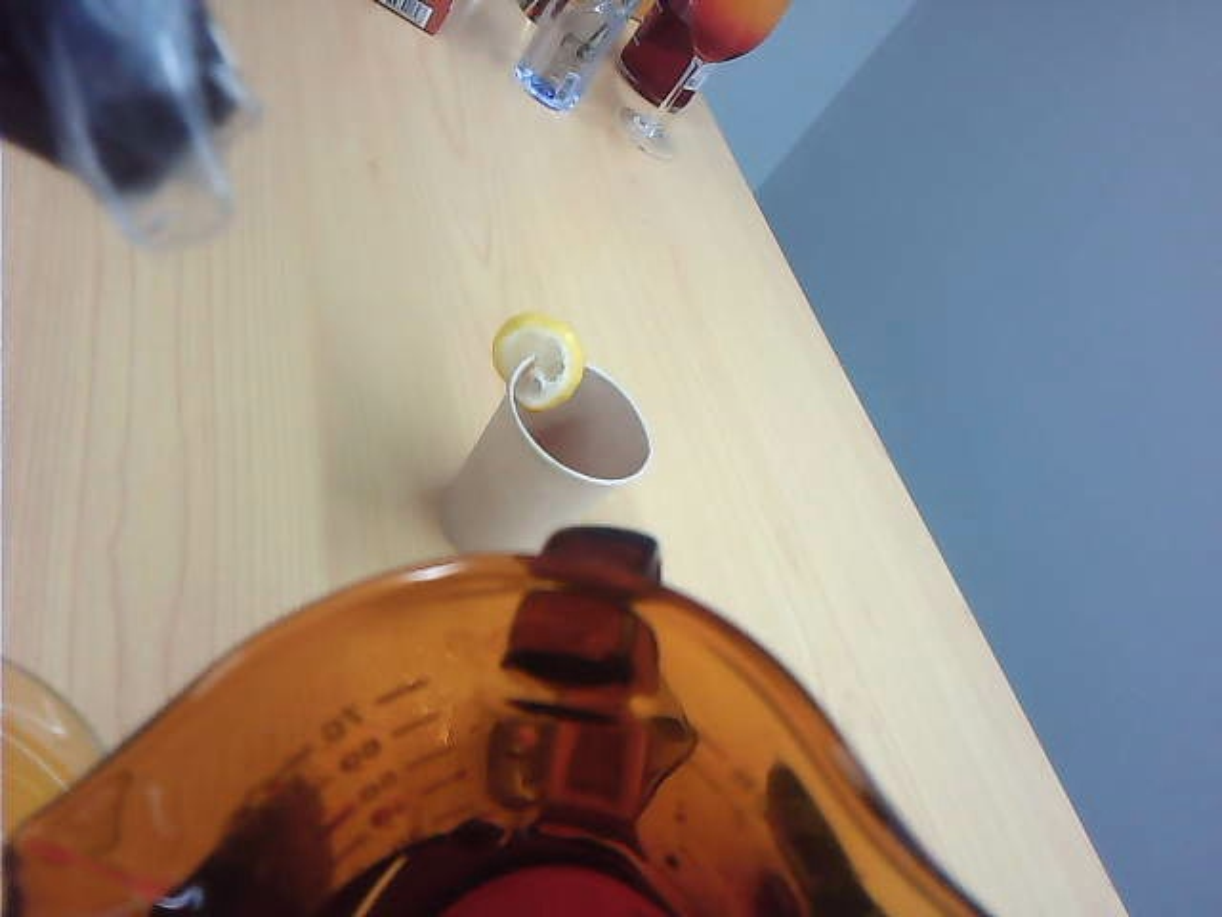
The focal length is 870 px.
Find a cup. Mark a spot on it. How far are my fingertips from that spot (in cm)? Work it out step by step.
Where the fingertips would meet: pixel (540, 794), depth ≈ 9.6 cm
Cup: pixel (541, 467), depth ≈ 36.2 cm
Forward = object depth - fingertip depth = 36.2 - 9.6 = 26.6 cm
Right of the fingertips ≈ -2.5 cm
Down from the fingertips ≈ -3.2 cm
Distance = √(forward² + right² + down²) = √(26.6² + (-2.5)² + (-3.2)²) = 26.9 cm
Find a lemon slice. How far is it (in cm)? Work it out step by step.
Position in the image: (537, 339)
Edge pixels: (517, 315), (561, 402)
Size in pixels = √((561 - 517)² + (402 - 315)²) = 97 px
Physical size ≈ 4.4 cm
Depth = focal length × physical size / size in pixels = 870 × 4.4 / 97 = 39.5 cm
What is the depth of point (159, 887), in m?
0.065
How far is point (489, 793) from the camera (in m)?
0.089
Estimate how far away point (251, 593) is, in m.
0.351
